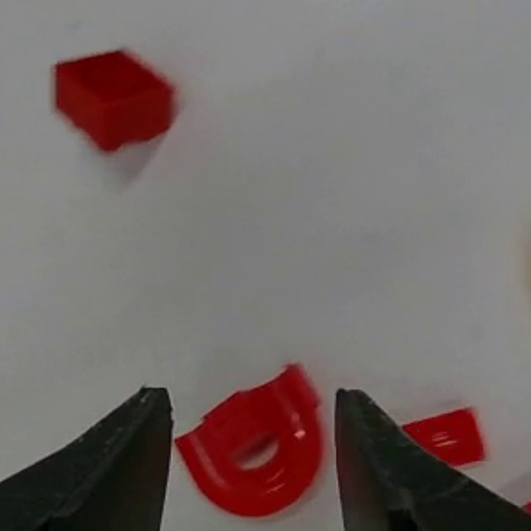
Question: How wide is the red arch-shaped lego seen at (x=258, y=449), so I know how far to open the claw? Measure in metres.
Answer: 0.046

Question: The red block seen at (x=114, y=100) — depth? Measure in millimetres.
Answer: 248

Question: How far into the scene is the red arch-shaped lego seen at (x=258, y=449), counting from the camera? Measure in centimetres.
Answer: 23.7

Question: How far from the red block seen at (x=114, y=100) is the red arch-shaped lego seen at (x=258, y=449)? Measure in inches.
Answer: 5.1

